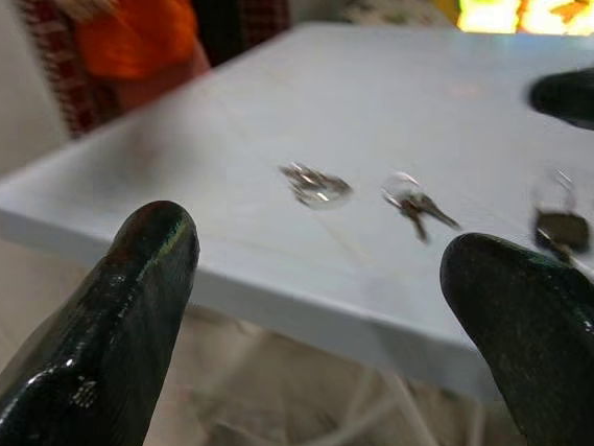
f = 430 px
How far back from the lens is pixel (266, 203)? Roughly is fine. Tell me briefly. 14 in, roughly.
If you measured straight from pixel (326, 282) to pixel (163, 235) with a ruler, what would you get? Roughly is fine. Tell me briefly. Straight line: 8 in.
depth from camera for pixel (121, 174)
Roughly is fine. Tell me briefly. 17 in, roughly.
